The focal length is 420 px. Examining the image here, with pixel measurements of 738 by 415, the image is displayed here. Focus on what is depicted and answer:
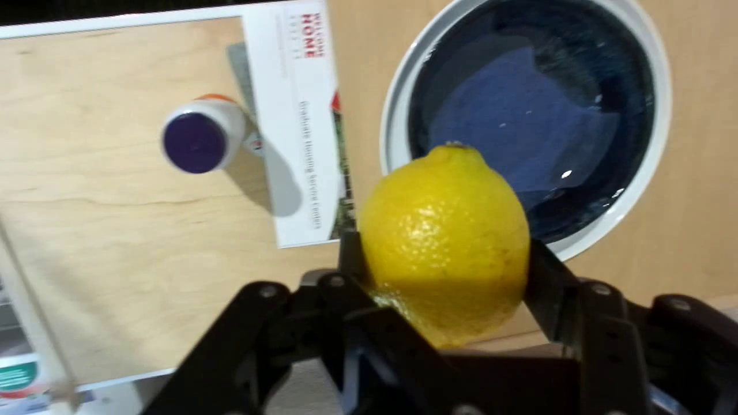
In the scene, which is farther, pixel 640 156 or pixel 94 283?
pixel 94 283

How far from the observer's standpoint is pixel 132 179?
37.9cm

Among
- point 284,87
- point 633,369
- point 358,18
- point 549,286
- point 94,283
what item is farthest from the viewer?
point 94,283

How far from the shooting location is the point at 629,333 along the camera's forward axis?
0.321 ft

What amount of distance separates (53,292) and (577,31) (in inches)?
20.25

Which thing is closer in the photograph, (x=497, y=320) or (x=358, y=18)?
(x=497, y=320)

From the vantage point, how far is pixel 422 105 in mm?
343

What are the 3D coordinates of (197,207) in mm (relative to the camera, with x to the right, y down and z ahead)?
(-163, -2, 398)

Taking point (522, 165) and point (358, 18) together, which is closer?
point (358, 18)

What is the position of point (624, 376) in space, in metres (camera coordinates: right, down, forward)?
(0.049, 0.032, 0.082)

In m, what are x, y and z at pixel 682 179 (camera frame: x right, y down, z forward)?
(0.319, -0.031, 0.433)

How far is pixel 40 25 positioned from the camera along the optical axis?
325 millimetres

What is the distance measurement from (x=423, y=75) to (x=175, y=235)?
27.2 centimetres

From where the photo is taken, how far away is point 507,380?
8.9cm

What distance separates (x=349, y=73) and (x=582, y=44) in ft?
0.607

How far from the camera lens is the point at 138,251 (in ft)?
1.322

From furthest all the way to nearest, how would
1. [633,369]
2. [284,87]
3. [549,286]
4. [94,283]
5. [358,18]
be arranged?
[94,283] > [284,87] > [358,18] > [549,286] > [633,369]

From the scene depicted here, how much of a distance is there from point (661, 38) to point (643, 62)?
0.066m

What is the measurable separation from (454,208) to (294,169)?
0.894 ft

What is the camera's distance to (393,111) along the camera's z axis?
1.125 feet

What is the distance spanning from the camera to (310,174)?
15.77 inches

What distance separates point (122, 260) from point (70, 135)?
12.1cm

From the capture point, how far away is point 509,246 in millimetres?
149
